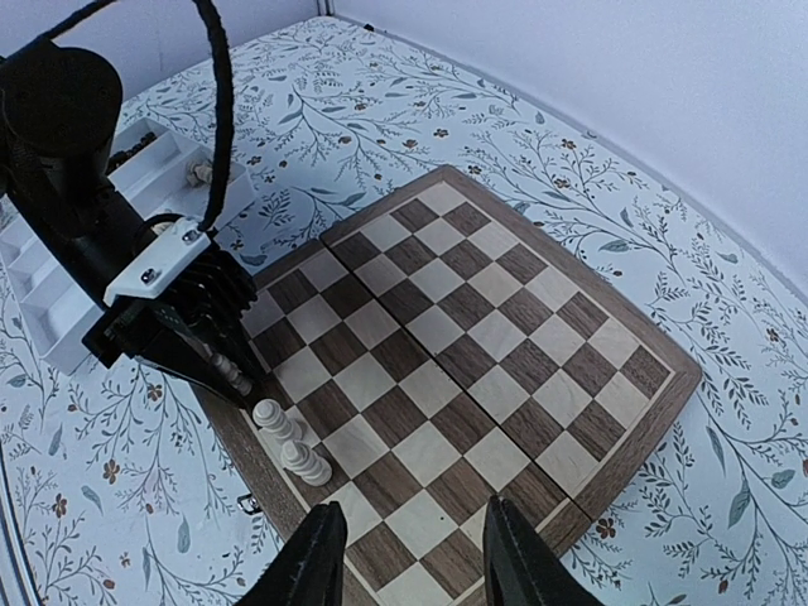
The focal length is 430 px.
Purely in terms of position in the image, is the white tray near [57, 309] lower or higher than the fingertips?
higher
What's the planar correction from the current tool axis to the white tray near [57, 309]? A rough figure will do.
36 cm left, then 7 cm down
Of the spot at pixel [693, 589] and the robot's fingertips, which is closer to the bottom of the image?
the spot at pixel [693, 589]
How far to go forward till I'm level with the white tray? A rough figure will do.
~24 cm
